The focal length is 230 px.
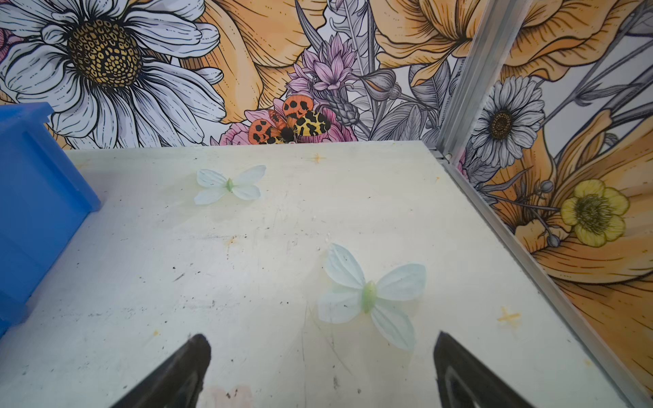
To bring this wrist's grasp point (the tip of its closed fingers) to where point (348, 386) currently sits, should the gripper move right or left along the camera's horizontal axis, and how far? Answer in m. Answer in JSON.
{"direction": "right", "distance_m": 0.021}

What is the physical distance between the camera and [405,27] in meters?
0.334

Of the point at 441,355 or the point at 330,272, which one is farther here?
the point at 330,272

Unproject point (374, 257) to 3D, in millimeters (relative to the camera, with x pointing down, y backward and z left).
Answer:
(44, -242, -57)

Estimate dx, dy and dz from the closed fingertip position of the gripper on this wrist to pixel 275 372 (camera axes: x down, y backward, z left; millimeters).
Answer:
(60, -76, 32)

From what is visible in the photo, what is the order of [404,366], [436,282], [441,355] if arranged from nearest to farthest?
1. [441,355]
2. [404,366]
3. [436,282]

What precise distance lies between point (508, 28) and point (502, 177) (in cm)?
19.0

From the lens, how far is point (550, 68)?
0.889 ft

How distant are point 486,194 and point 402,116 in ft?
0.617

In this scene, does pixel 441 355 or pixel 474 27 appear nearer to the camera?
pixel 441 355

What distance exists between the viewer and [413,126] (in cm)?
43.2

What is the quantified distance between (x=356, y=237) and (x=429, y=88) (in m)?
0.298

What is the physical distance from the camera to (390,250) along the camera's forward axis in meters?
0.249

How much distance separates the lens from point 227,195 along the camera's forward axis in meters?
0.312

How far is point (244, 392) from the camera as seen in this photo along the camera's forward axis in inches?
6.38

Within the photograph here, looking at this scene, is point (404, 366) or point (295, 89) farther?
point (295, 89)

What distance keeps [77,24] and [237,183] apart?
11.29 inches

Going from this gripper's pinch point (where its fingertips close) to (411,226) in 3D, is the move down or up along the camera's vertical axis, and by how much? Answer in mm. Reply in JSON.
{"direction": "up", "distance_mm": 36}

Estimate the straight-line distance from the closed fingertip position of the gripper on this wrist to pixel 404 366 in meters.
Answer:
0.118

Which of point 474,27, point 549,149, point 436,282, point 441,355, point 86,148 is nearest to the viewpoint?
point 441,355

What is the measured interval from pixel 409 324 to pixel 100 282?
0.292 metres

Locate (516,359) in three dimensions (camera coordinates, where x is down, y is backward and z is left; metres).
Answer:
(0.106, -0.177, -0.153)

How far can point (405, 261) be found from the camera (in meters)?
0.239

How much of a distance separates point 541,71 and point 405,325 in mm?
333

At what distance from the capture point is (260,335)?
0.620 feet

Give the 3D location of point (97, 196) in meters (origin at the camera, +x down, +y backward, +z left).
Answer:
(-0.023, -0.312, 0.304)

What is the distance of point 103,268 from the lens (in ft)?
0.764
